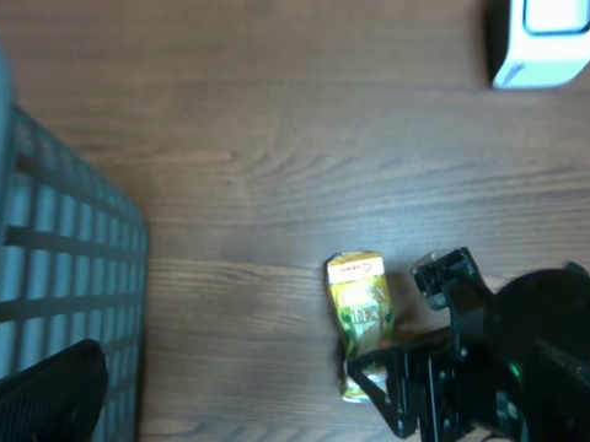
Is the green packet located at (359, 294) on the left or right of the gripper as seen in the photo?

right

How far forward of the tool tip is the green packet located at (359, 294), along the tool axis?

234 millimetres

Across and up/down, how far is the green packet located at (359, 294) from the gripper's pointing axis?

48 millimetres to the right and 151 millimetres down

